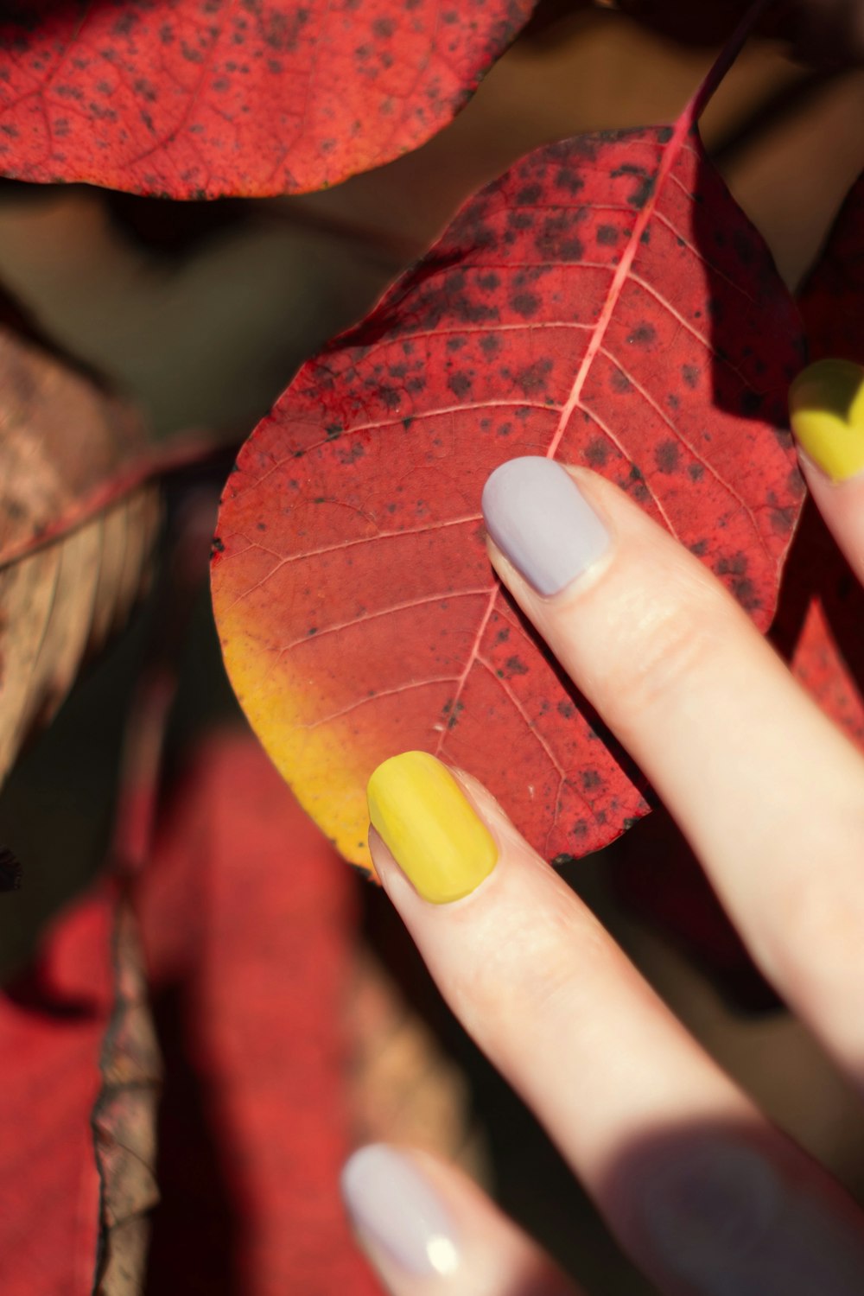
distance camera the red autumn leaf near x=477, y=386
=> about 4.8 inches
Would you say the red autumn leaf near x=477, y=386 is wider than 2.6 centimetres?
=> yes
